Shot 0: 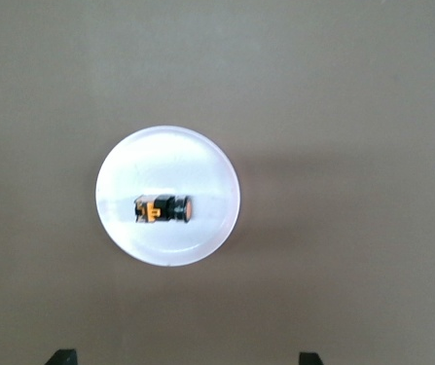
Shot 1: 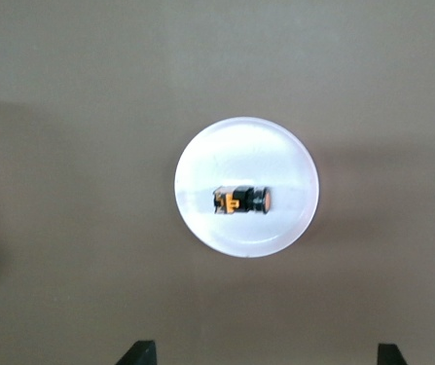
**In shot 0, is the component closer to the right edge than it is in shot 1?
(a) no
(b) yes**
(a) no

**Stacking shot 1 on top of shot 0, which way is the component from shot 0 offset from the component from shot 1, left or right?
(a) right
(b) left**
(b) left

